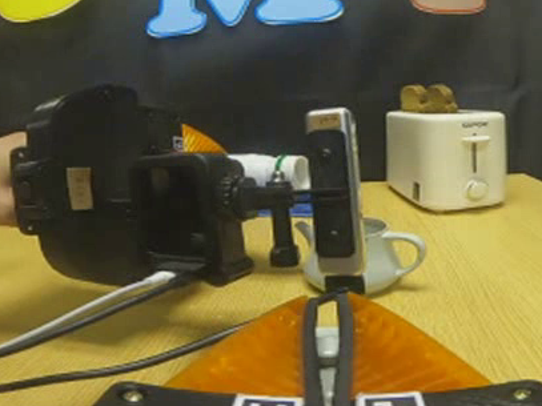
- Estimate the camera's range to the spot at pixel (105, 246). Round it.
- It's 0.19 m away.
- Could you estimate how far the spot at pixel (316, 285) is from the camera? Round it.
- I'd say 0.35 m.
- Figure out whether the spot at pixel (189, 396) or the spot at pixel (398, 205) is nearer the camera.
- It's the spot at pixel (189, 396).
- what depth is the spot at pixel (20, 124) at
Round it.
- I'd say 0.76 m.
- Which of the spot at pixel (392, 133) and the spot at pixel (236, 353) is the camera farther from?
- The farther one is the spot at pixel (392, 133).
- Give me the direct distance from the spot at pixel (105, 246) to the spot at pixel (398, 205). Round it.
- 0.49 m
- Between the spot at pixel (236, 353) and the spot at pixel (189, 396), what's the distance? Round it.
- That's roughly 0.03 m.
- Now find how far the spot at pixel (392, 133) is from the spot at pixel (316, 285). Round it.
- Somewhere around 0.42 m.
